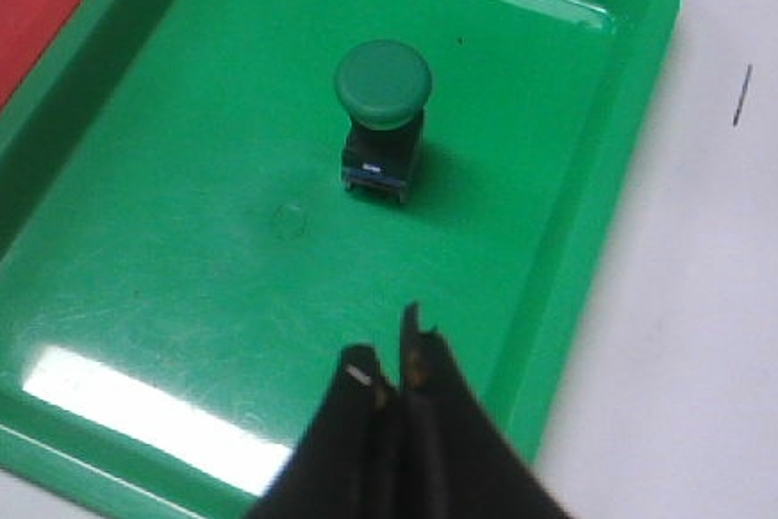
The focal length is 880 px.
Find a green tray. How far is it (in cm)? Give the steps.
Pixel: (129, 293)
Edges: (2, 114), (582, 302)
Size in the image = √((582 − 2)² + (302 − 114)²) = 610 px
Physical size ≈ 25.7 cm
Depth = focal length × physical size ÷ size in the image = 880 × 25.7 ÷ 610 = 37.1 cm
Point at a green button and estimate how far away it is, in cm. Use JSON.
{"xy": [382, 82], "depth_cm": 33.5}
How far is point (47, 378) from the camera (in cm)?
35.5
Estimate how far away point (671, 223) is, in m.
0.393
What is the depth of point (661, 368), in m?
0.362
